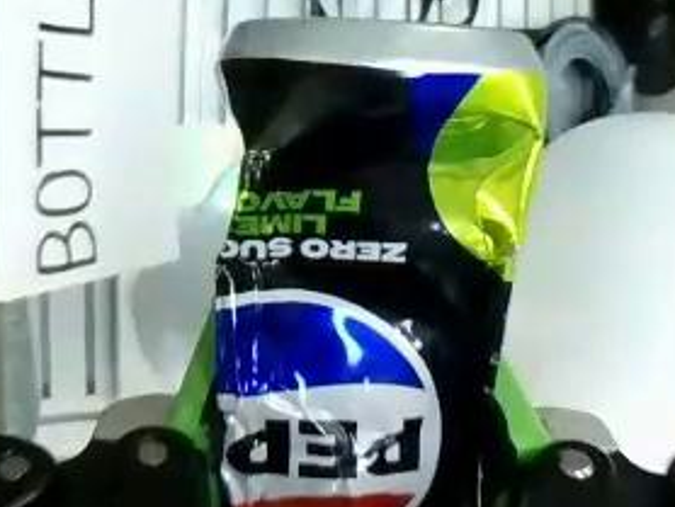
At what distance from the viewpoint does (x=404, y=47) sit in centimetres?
11.8

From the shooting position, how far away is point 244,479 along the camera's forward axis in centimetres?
12.1

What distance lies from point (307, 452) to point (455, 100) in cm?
5.2

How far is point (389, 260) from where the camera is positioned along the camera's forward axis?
11.9cm

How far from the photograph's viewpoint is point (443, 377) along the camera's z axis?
0.396 ft

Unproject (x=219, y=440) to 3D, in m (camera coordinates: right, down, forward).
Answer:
(-0.016, 0.026, 0.121)

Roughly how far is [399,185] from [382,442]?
0.035 m

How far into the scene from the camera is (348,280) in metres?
0.120

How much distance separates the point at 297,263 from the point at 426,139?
0.024 metres

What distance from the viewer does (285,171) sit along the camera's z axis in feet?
0.398

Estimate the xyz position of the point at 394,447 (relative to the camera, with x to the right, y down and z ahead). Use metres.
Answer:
(0.008, 0.027, 0.120)

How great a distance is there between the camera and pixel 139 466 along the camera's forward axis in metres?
0.107

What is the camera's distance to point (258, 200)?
0.122 meters

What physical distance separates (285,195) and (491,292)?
0.032 metres

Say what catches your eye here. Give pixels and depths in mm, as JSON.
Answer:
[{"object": "black can", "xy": [355, 348], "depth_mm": 120}]
